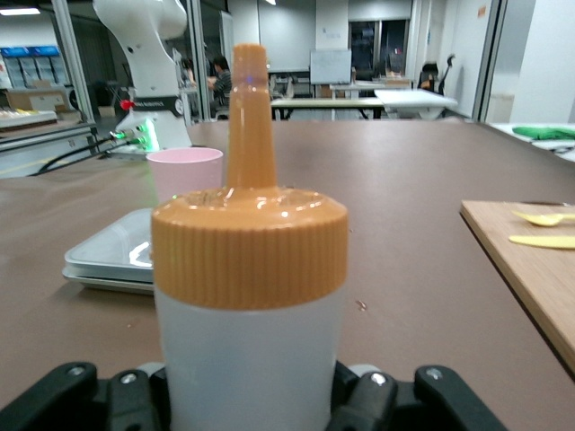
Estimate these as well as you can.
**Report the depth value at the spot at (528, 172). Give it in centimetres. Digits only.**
70.7

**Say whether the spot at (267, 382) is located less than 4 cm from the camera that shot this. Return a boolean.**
false

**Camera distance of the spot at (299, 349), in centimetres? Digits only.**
7.5

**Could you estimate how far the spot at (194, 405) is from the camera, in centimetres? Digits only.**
9.1

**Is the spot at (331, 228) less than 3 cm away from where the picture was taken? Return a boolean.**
false

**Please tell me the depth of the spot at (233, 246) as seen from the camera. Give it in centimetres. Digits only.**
6.5

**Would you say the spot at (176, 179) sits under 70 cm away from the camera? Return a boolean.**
true

